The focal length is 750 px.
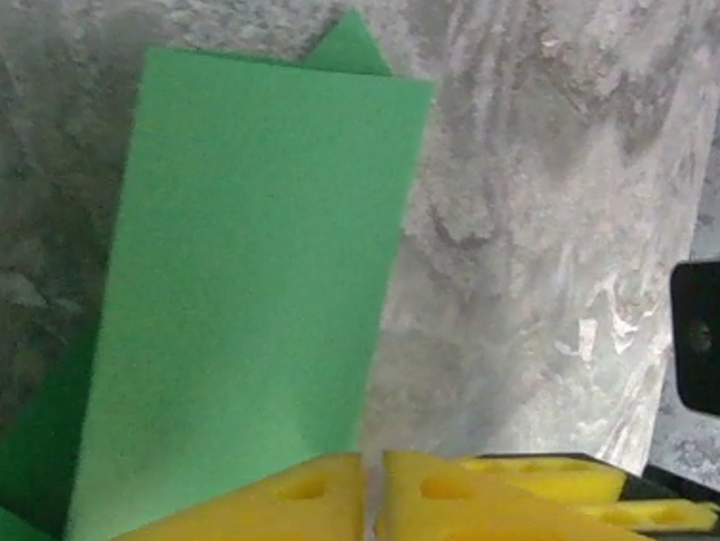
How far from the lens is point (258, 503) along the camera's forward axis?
77mm

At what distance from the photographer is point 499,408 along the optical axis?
10.43 inches

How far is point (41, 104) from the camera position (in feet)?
0.303

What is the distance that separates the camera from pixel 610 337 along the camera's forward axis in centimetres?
38.3

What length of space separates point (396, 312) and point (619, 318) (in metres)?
0.241

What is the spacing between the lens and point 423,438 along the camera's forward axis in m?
0.217

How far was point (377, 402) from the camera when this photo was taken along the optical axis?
0.618ft

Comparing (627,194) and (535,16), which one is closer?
(535,16)

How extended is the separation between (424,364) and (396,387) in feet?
0.048

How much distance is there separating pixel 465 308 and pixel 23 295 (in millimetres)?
143

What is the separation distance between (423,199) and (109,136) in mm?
94

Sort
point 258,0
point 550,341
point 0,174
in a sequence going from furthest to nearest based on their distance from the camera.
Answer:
point 550,341
point 258,0
point 0,174

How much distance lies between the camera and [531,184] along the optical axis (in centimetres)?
24.1

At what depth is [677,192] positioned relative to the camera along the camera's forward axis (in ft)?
1.456

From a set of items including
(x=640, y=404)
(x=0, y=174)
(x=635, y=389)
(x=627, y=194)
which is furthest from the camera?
(x=640, y=404)

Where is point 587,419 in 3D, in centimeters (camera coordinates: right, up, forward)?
(11.4, -7.4, 38.2)

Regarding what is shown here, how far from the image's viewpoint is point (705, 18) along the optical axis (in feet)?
1.322

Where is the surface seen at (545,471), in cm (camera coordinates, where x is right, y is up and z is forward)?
(4.7, -5.0, 19.3)

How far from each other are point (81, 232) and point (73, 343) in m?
0.016

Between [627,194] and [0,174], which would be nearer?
[0,174]

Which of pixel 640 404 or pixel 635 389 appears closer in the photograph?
pixel 635 389

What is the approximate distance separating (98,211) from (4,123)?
19 mm

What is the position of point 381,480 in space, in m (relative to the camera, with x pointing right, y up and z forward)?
(0.005, -0.054, 0.198)
